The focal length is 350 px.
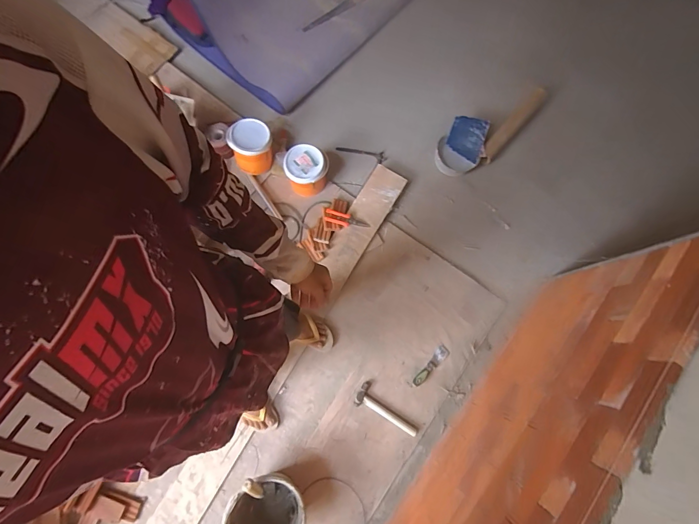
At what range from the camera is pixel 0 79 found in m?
0.173

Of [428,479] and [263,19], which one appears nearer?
[428,479]

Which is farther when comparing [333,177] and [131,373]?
[333,177]

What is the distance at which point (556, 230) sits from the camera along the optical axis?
1.450 m

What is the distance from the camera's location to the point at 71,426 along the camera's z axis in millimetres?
225

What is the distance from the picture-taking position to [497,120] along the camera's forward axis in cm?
161.1

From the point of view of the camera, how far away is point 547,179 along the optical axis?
5.016 ft

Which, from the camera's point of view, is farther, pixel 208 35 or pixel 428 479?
pixel 208 35

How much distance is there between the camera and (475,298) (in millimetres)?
1398

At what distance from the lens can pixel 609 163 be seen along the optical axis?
1544 millimetres

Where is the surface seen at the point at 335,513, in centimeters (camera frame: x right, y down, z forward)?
(-5.0, 88.5, 123.4)

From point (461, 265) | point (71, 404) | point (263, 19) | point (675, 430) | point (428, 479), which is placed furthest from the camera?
point (263, 19)

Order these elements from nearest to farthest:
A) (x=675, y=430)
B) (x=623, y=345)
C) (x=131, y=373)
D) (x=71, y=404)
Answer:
(x=71, y=404) → (x=131, y=373) → (x=675, y=430) → (x=623, y=345)

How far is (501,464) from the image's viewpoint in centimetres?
90.1

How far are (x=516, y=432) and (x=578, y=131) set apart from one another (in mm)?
1358

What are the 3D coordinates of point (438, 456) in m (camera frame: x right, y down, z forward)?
(0.298, 0.649, 1.168)

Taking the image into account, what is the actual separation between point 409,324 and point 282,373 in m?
0.527

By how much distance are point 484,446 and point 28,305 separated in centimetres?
113.7

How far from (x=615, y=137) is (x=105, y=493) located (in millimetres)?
2498

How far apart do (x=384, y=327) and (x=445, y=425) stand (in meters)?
0.417

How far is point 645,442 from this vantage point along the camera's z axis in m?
0.614

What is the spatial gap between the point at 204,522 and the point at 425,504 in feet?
2.592

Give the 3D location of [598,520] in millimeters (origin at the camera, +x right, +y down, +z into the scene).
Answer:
(415, 431, 584)
